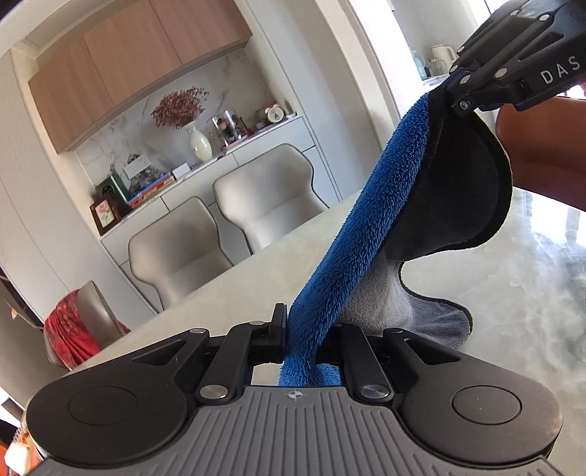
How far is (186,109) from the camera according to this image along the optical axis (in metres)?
1.125

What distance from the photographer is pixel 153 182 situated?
4.563 feet

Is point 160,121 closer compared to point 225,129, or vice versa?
point 160,121

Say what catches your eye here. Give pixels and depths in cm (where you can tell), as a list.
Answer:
- marble table (531, 293)
- towel (363, 227): 10.5 cm

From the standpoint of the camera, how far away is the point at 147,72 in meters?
0.976

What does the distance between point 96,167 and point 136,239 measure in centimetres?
64.6

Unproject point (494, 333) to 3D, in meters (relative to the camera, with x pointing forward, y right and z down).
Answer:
(0.252, 0.243, 0.104)

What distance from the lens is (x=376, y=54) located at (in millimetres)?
974

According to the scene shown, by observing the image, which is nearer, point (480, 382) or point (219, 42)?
point (480, 382)

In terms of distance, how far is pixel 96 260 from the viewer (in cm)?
113.5

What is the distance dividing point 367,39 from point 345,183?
78.7 centimetres

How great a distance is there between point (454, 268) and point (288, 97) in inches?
47.32

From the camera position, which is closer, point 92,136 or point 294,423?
point 294,423

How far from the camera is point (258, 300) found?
20.87 inches

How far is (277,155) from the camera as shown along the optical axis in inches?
45.29

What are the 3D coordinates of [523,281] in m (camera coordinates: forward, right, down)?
(0.276, 0.319, 0.048)

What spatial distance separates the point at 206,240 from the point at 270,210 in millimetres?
305

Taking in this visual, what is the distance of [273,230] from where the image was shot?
1.200 metres
